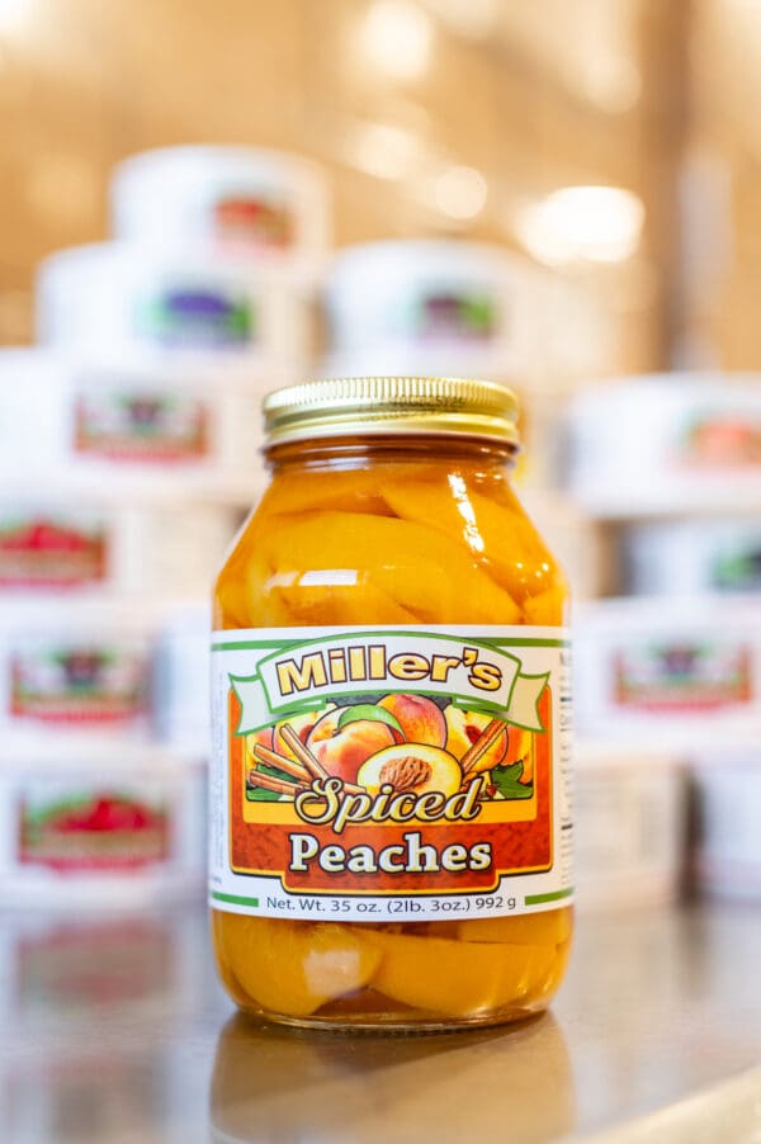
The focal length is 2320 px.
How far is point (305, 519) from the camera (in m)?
0.640
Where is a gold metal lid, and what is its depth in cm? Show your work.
Pixel: (391, 410)
Edges: (264, 410), (518, 410)
Size in pixels = 518 − 264 = 254 px
Physical size ≈ 7.0 cm
Distance = focal length × physical size / size in pixels = 2320 × 7.0 / 254 = 63.9 cm
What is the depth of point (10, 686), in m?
0.939
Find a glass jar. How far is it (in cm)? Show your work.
Pixel: (388, 718)
Edges: (388, 378), (393, 1027)
Size in pixels = √((393 − 388)² + (1027 − 378)²) = 649 px
Physical size ≈ 17.6 cm
Distance = focal length × physical size / size in pixels = 2320 × 17.6 / 649 = 62.9 cm
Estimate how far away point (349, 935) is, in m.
0.617
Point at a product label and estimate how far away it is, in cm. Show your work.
Pixel: (391, 771)
Edges: (211, 776), (568, 766)
Size in pixels = √((568 − 211)² + (776 − 766)²) = 357 px
Physical size ≈ 9.6 cm
Distance = focal length × physical size / size in pixels = 2320 × 9.6 / 357 = 62.4 cm
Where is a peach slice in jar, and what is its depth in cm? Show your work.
Pixel: (458, 973)
Edges: (374, 970), (544, 978)
Size in pixels = √((544 − 374)² + (978 − 970)²) = 170 px
Physical size ≈ 4.6 cm
Distance = focal length × physical size / size in pixels = 2320 × 4.6 / 170 = 62.8 cm
